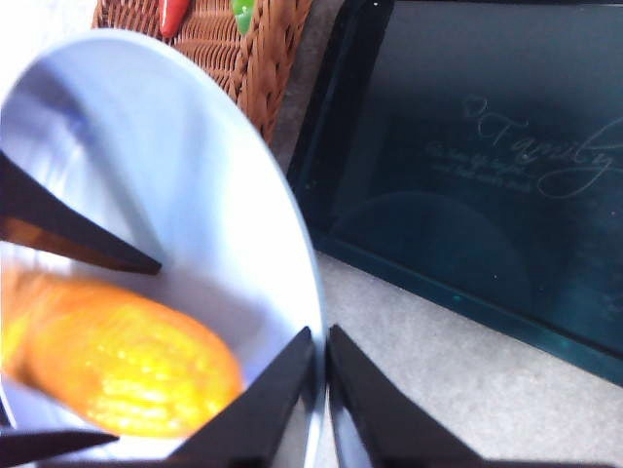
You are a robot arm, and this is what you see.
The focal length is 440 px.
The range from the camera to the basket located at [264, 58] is 24.6 cm.
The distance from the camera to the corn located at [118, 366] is 13.0 cm.
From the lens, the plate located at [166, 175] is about 15.8 cm away.
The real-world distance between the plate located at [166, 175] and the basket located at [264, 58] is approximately 12.0 cm.
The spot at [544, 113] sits 20.2 cm from the camera.
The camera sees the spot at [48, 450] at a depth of 16.2 cm.
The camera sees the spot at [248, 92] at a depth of 24.3 cm.
